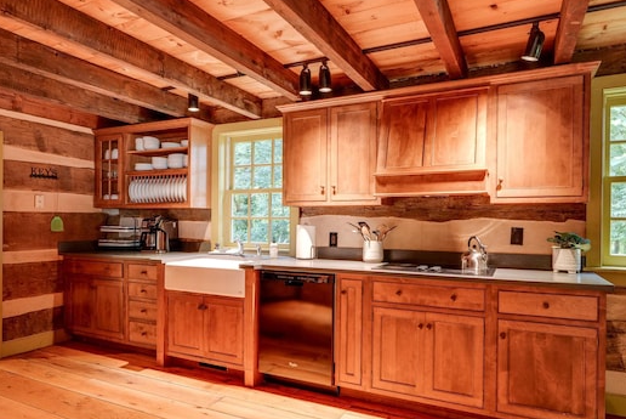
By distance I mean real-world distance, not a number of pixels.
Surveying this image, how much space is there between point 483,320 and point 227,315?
1.88 metres

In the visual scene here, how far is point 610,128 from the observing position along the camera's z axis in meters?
2.80

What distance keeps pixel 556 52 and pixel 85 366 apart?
4.26 metres

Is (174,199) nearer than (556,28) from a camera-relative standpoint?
No

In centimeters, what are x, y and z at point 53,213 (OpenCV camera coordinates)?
(-262, 4, 414)

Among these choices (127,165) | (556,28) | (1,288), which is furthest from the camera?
(127,165)

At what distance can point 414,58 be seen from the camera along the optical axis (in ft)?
9.82

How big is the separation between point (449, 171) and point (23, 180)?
12.7ft

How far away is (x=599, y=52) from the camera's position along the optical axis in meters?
2.75

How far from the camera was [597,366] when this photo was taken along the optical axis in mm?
2157

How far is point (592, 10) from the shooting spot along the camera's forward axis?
7.46 feet

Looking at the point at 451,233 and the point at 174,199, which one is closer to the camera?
the point at 451,233

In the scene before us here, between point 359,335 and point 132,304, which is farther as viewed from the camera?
point 132,304

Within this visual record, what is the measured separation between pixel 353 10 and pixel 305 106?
3.70 feet

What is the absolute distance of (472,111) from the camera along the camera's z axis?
9.07 ft

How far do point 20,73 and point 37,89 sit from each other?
0.49 feet

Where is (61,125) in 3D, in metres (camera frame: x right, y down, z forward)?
(-2.58, -0.85, 4.21)

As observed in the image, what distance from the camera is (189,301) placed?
3336mm

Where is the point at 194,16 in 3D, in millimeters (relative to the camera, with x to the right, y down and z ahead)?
(-651, -1063, 2268)

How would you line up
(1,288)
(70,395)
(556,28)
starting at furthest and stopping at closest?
1. (1,288)
2. (70,395)
3. (556,28)

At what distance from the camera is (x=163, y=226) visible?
4.27 metres

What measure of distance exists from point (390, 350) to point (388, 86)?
212cm

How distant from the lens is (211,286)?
10.6 ft
